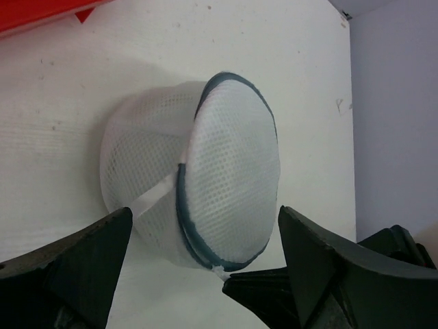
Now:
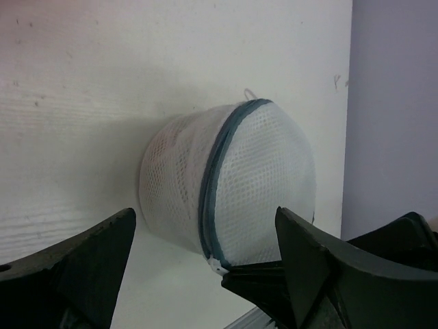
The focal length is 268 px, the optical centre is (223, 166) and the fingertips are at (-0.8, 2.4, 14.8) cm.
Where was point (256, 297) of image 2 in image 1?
[255, 306]
